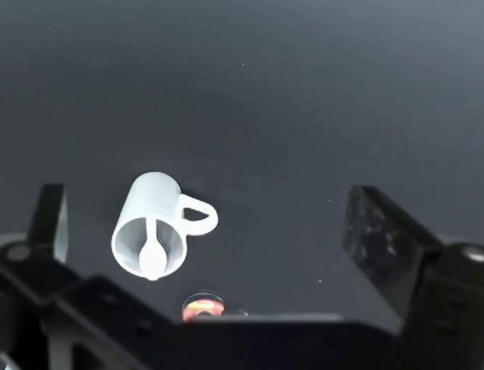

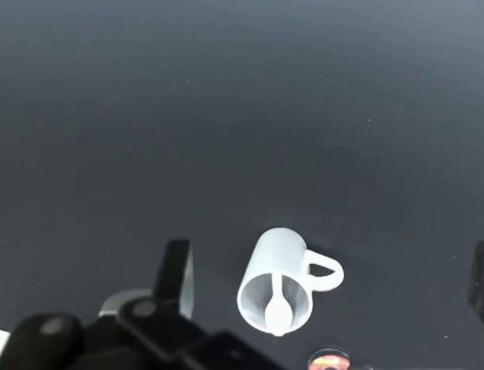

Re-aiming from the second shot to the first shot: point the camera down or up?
Down

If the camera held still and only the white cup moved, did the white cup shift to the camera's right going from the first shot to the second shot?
Yes

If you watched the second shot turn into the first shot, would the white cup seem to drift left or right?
Left

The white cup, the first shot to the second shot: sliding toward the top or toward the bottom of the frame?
Toward the bottom

